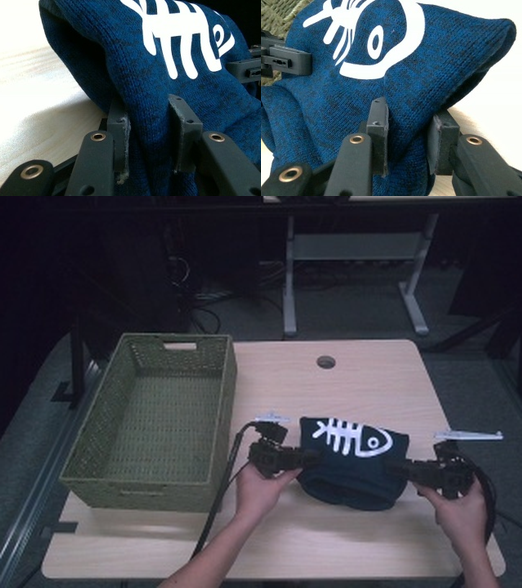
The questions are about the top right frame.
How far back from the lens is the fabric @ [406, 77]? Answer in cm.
8.5
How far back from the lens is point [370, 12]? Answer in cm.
11.6
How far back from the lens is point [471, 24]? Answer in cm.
7.1
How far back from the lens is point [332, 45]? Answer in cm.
16.5
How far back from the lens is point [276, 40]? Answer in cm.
20.3
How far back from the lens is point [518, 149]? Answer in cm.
13.2
